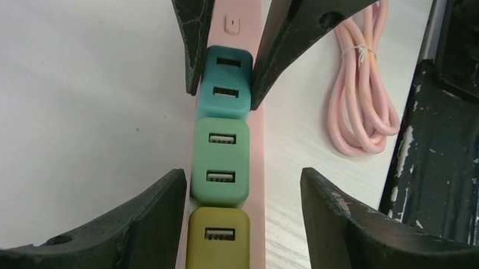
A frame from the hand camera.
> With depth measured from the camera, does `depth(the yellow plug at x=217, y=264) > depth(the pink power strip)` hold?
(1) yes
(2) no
2
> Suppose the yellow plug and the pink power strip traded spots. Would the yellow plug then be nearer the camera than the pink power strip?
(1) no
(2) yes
1
